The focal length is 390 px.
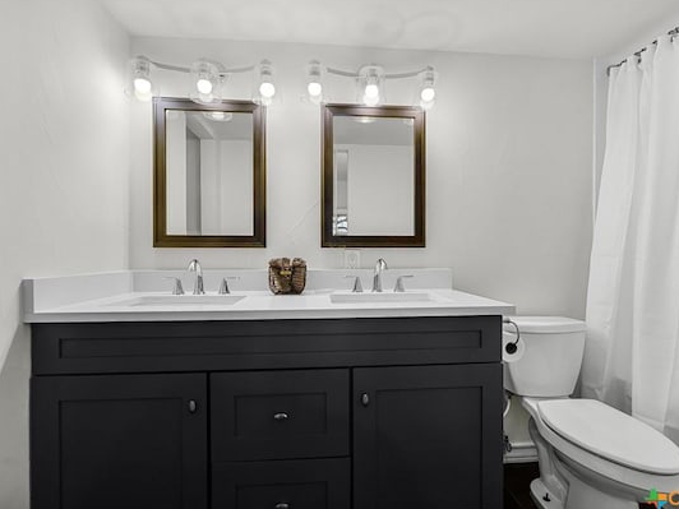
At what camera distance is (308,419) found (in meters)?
1.29

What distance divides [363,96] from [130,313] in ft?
4.45

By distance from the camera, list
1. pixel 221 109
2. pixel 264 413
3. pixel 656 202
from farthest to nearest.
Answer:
pixel 221 109, pixel 656 202, pixel 264 413

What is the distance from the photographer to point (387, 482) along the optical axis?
4.28 ft

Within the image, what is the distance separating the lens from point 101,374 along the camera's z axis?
4.07 ft

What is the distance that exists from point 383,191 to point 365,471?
1215 millimetres

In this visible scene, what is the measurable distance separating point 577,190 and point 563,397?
105cm

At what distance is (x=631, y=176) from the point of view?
1733 mm

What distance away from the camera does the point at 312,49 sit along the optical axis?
1895mm

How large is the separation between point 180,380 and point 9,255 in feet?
2.04

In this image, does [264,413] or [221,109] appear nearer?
[264,413]

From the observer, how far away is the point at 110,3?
1607 mm

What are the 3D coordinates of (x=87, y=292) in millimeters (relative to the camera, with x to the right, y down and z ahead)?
(-957, 145, 1488)

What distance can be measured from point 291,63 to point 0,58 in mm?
1127

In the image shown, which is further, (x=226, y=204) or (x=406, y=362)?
(x=226, y=204)

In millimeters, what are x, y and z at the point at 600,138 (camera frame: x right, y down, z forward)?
(1370, -609, 2004)

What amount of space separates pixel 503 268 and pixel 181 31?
1.94 metres

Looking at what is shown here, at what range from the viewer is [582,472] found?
51.1 inches

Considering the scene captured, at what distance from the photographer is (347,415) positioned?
1.30 metres

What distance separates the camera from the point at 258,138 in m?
1.87

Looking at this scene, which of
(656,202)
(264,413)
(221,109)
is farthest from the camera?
(221,109)

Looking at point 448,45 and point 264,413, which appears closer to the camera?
point 264,413

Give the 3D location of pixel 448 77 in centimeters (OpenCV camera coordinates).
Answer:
(56, -90, 195)
